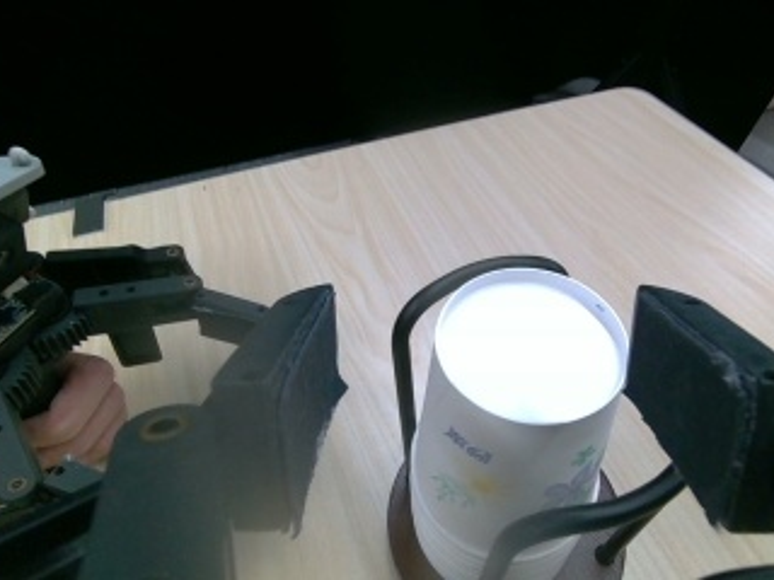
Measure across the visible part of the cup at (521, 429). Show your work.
True span ≈ 5.2 cm
Edge pixels: (425, 409), (602, 446)
Span in pixels = sqrt((602 - 425)^2 + (446 - 409)^2) = 181 px
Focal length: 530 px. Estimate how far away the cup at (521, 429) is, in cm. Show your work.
Distance = focal length * true span / span in pixels = 530 * 5.2 / 181 = 15.2 cm
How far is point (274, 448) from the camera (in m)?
0.069
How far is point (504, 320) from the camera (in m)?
0.157
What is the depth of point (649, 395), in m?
0.094
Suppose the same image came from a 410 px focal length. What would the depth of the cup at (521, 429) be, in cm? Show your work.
Distance = focal length * true span / span in pixels = 410 * 5.2 / 181 = 11.8 cm
